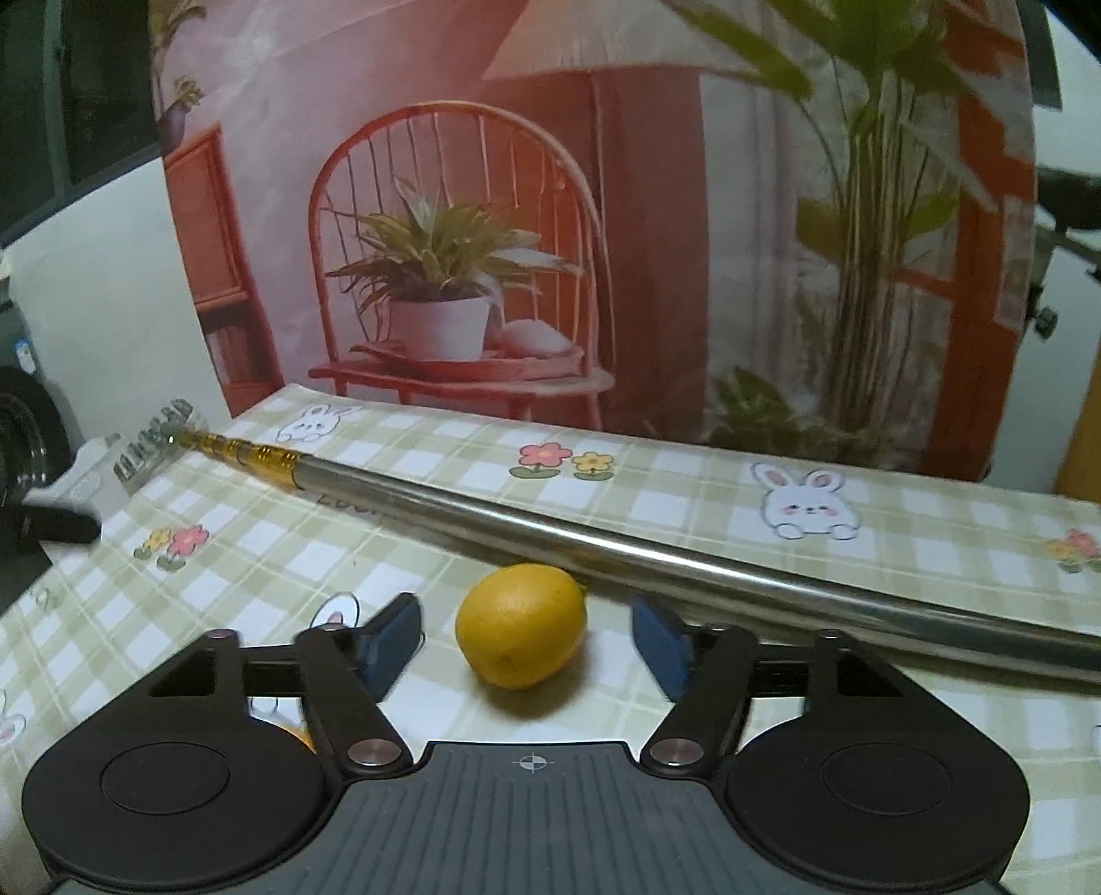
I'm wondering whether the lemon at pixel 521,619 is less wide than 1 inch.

No

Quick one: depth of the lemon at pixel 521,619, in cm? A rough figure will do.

Around 21 centimeters

